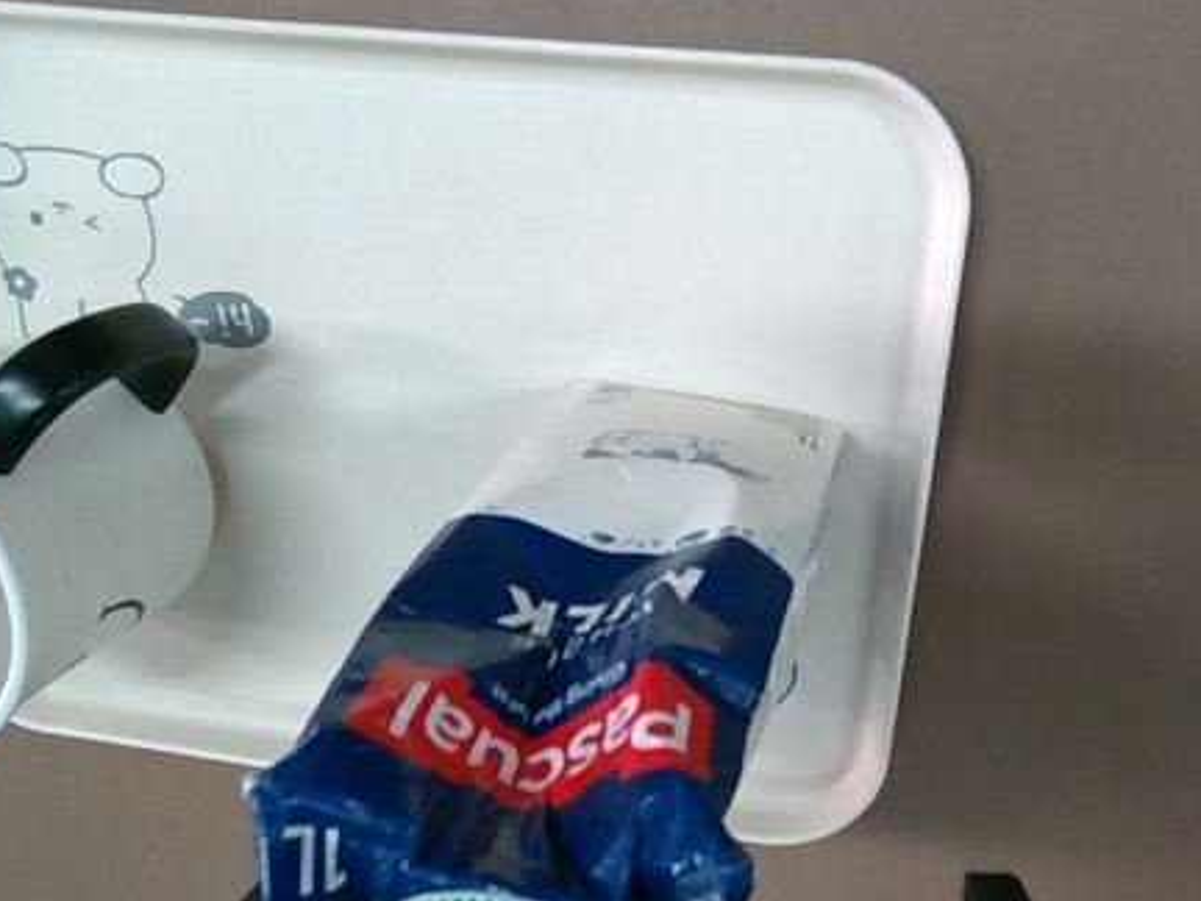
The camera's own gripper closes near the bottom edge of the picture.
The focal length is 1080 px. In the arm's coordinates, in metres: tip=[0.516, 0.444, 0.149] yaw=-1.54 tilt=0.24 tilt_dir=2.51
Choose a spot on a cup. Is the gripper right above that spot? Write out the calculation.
Cup: pixel (18, 496)
Where the gripper would land: (763, 558)
Gap right in the image ≈ -0.162 m
Gap up in the image ≈ 0.036 m
Image right, in the arm's axes = (cos(yaw), sin(yaw)) = (cos(-1.54), sin(-1.54)) = (0.031, -1.000)
Image up, in the arm's axes = (-sin(yaw), cos(yaw)) = (1.000, 0.031)
Move = gap right × image right + gap up × image up = -0.162 × (0.031, -1.000) + 0.036 × (1.000, 0.031) = (0.031, 0.163) m
Goal = tip + move = (0.516, 0.444) + (0.031, 0.163) = (0.547, 0.607) m
Distance to move = √(0.031² + 0.163²) = 0.166 m
Lined up (within 0.02 m)? 0.166 ≥ 0.02, so no
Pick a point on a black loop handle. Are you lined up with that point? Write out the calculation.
Black loop handle: pixel (129, 343)
Where the gripper would land: (763, 558)
Gap right in the image ≈ -0.148 m
Gap up in the image ≈ 0.067 m
Image right, in the arm's axes = (cos(yaw), sin(yaw)) = (cos(-1.54), sin(-1.54)) = (0.031, -1.000)
Image up, in the arm's axes = (-sin(yaw), cos(yaw)) = (1.000, 0.031)
Move = gap right × image right + gap up × image up = -0.148 × (0.031, -1.000) + 0.067 × (1.000, 0.031) = (0.062, 0.150) m
Goal = tip + move = (0.516, 0.444) + (0.062, 0.150) = (0.578, 0.594) m
Distance to move = √(0.062² + 0.150²) = 0.162 m
Lined up (within 0.02 m)? 0.162 ≥ 0.02, so no
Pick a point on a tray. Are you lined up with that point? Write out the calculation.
Tray: pixel (407, 232)
Where the gripper would land: (763, 558)
Gap right in the image ≈ -0.095 m
Gap up in the image ≈ 0.090 m
Image right, in the arm's axes = (cos(yaw), sin(yaw)) = (cos(-1.54), sin(-1.54)) = (0.031, -1.000)
Image up, in the arm's axes = (-sin(yaw), cos(yaw)) = (1.000, 0.031)
Move = gap right × image right + gap up × image up = -0.095 × (0.031, -1.000) + 0.090 × (1.000, 0.031) = (0.087, 0.098) m
Goal = tip + move = (0.516, 0.444) + (0.087, 0.098) = (0.603, 0.542) m
Distance to move = √(0.087² + 0.098²) = 0.131 m
Lined up (within 0.02 m)? 0.131 ≥ 0.02, so no
